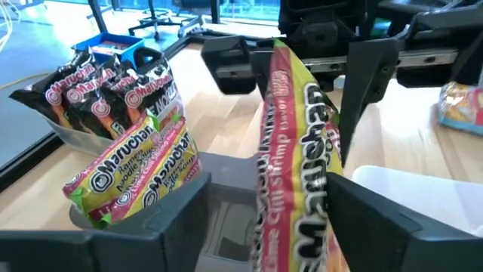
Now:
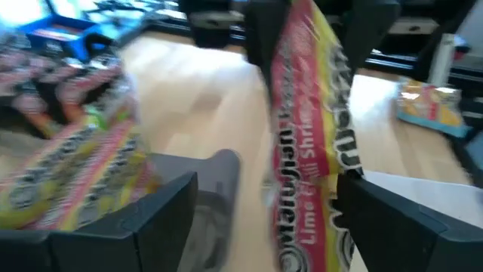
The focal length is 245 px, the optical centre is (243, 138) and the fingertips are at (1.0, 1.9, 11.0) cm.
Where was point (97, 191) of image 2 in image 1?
[157, 181]
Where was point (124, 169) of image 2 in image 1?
[178, 164]
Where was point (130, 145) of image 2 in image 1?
[182, 143]
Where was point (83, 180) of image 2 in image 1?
[146, 170]
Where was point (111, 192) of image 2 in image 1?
[167, 182]
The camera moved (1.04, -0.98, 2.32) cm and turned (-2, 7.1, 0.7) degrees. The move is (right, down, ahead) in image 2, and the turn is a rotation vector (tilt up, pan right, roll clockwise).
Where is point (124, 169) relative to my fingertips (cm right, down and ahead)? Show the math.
Same point in image 1: (178, 164)
Lens distortion: small
Without the rotation = (178, 164) rotated by (2, -7.1, -0.7) degrees = (145, 157)
Shift in x = 145 - 124 = 21 px
Pixels from centre = 145 - 243 = -98 px
Depth = (focal length * move right - pixels from centre * move ahead) / shift = (245 * 1.04 - (-98) * 2.32) / 21 = (254.8 - (-227.36)) / 21 = 482.16 / 21 = 23.0 cm
Right of the camera = (x - centre x) * depth / focal length = (124 - 243) * 23.0 / 245 = -11.2 cm
Down from the camera = (y - centre y) * depth / focal length = (169 - 138) * 23.0 / 245 = 2.9 cm
From the fingertips = (right, down, depth) - fingertips = (-11.2, 2.9, 23.0) - (1.0, 1.9, 11.0) = (-12.2, 1.0, 12.0) cm
If I closed now, would that point be between the fingertips? no
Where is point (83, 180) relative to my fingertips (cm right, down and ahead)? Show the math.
Same point in image 1: (146, 170)
Lens distortion: small
Without the rotation = (146, 170) rotated by (2, -7.1, -0.7) degrees = (110, 164)
Shift in x = 110 - 83 = 27 px
Pixels from centre = 110 - 243 = -133 px
Depth = (focal length * move right - pixels from centre * move ahead) / shift = (245 * 1.04 - (-133) * 2.32) / 27 = (254.8 - (-308.56)) / 27 = 563.36 / 27 = 20.9 cm
Right of the camera: about -13.8 cm
Down from the camera: about 3.6 cm
From the fingertips = (right, down, depth) - fingertips = (-13.8, 3.6, 20.9) - (1.0, 1.9, 11.0) = (-14.8, 1.7, 9.9) cm
If I closed now, would that point be between the fingertips? no
